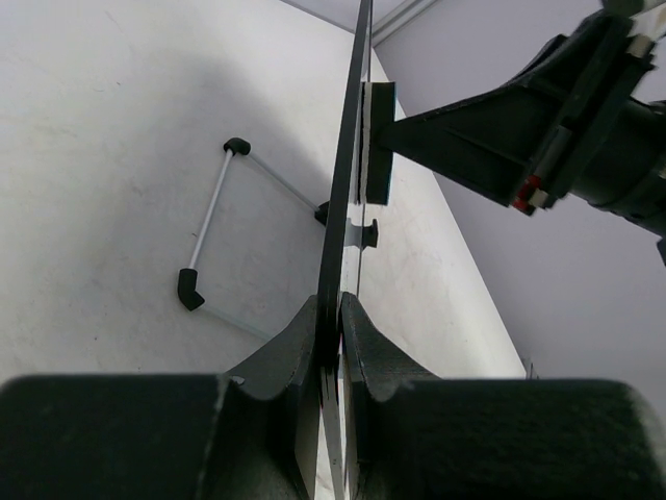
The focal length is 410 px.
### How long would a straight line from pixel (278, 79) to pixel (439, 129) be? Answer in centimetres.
Just about 26.8cm.

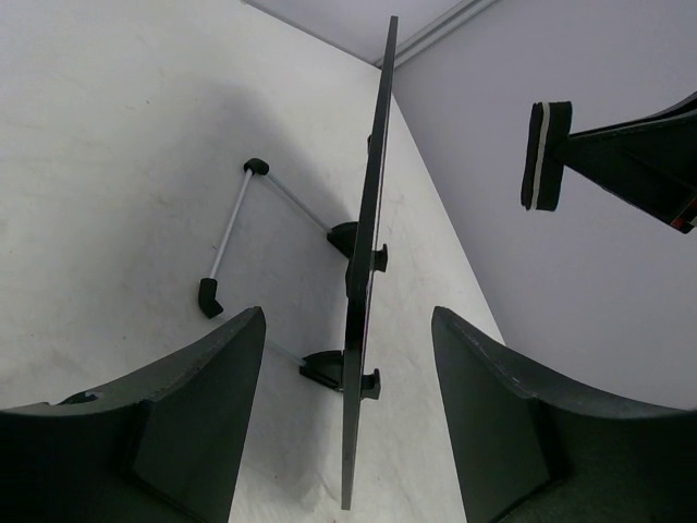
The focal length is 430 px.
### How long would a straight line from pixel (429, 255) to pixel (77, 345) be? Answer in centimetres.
Just about 51.9cm.

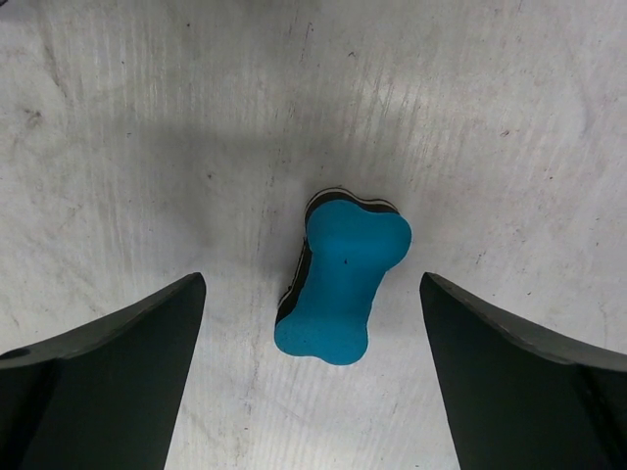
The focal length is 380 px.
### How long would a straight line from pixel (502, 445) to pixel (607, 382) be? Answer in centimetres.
Just about 4.1cm.

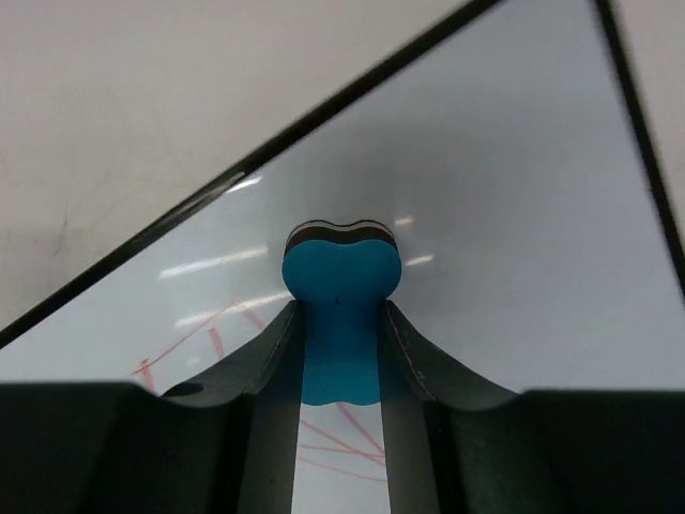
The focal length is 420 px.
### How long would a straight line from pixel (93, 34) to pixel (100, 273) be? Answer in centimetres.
Just about 33.7cm.

